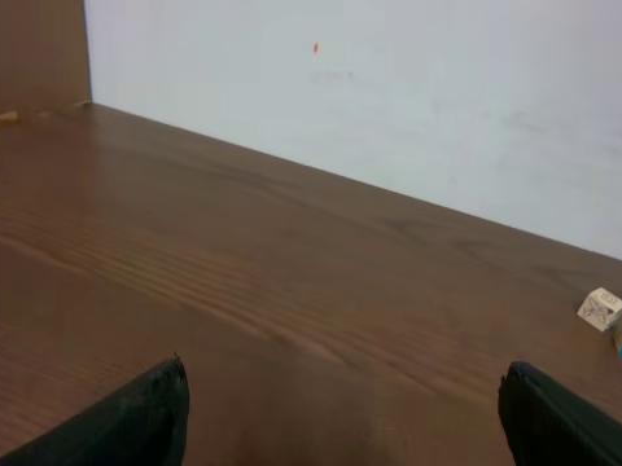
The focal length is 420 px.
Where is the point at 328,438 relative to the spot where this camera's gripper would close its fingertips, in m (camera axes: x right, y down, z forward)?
(0.004, 0.098, 0.173)

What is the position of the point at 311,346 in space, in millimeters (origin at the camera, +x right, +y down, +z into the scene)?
(1, 89, 332)

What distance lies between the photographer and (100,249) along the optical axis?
39.4 centimetres

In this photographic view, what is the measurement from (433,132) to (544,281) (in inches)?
9.44

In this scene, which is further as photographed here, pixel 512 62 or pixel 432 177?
pixel 432 177

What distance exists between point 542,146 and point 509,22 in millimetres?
160

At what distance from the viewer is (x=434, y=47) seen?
0.515 meters

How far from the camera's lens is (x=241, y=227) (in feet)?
1.520

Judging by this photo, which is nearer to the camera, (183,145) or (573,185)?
(573,185)

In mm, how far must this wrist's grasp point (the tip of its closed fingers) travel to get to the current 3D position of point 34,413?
242

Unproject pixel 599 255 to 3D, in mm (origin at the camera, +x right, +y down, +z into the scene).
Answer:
(405, 32, 555)

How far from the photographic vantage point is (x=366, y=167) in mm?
614

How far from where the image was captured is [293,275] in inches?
15.97

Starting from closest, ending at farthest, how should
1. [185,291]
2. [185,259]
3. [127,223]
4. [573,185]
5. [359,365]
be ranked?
[359,365] < [185,291] < [185,259] < [127,223] < [573,185]

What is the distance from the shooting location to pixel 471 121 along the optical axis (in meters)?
0.540

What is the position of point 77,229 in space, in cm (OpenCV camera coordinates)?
(-21.9, -0.3, 41.3)

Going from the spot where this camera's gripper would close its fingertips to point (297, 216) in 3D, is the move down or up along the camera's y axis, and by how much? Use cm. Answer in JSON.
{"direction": "up", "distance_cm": 5.3}

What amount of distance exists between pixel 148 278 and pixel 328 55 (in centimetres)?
37.3

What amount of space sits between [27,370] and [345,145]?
455 mm

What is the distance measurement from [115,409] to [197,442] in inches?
8.20

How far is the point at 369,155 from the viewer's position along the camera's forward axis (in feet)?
1.983

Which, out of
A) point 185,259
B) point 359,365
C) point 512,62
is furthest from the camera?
point 512,62

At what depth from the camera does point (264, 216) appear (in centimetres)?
49.1

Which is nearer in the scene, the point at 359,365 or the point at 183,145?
the point at 359,365

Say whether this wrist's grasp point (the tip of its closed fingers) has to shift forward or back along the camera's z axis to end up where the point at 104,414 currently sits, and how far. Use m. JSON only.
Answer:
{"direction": "back", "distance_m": 0.025}

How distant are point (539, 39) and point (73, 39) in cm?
64.3

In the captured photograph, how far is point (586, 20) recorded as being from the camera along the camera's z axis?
0.453m
